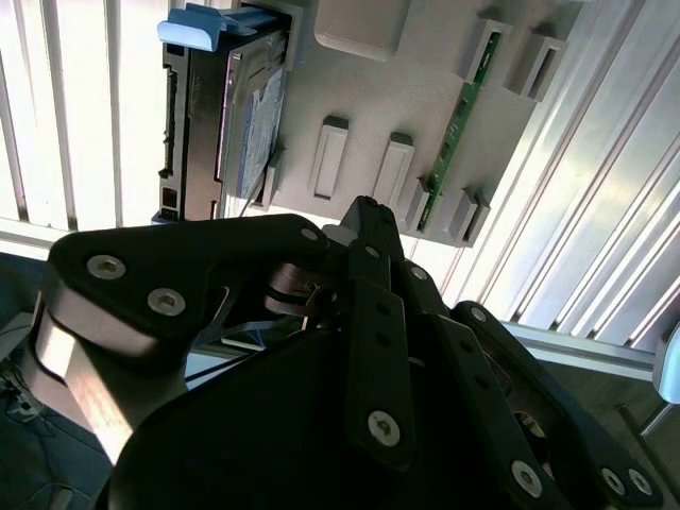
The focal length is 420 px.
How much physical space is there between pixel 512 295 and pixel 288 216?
1.020 feet

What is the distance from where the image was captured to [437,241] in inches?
13.34

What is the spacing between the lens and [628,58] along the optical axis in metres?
0.268

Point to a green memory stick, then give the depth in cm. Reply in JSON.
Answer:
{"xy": [463, 117], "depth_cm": 26.9}

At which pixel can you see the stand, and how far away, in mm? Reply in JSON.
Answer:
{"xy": [371, 102], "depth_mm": 279}

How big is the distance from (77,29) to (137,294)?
0.923ft

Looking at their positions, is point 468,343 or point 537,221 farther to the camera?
point 537,221

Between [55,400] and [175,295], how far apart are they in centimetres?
3.7

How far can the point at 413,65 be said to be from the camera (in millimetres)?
267

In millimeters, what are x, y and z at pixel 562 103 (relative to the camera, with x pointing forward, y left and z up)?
(284, -152, 101)

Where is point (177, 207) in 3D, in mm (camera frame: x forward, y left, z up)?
(165, 63, 18)

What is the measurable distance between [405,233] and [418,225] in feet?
0.076

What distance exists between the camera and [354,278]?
10.2 centimetres

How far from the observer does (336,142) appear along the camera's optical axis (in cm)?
29.0

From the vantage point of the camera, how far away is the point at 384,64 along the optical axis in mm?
267

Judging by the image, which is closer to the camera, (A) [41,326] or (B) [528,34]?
(A) [41,326]

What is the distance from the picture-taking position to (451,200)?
317 mm

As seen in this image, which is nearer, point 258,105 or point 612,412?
point 258,105

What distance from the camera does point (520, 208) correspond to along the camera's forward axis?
0.326m
